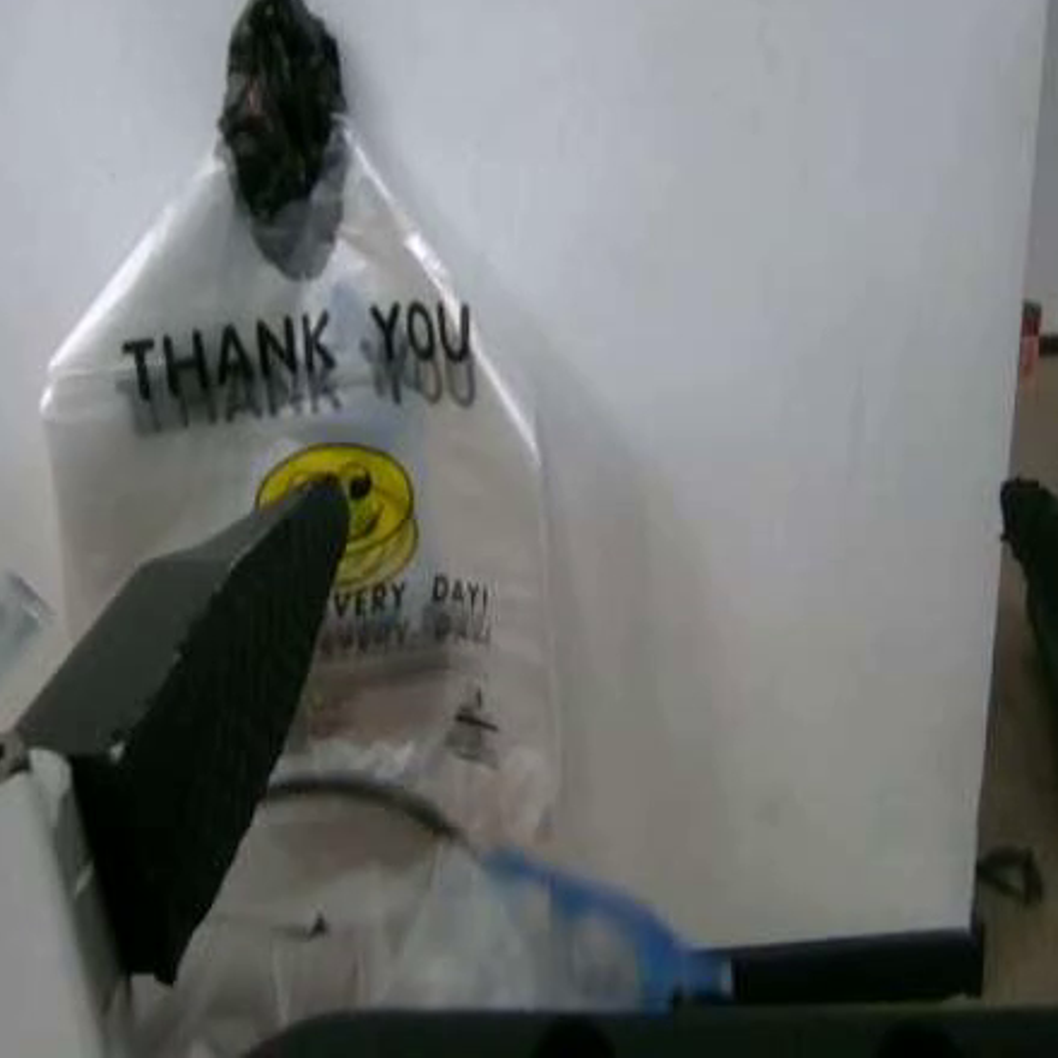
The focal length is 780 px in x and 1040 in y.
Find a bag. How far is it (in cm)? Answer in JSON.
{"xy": [284, 337], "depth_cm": 52.3}
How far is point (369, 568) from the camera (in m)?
0.544
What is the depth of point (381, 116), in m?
0.518
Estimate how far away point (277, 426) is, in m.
0.530
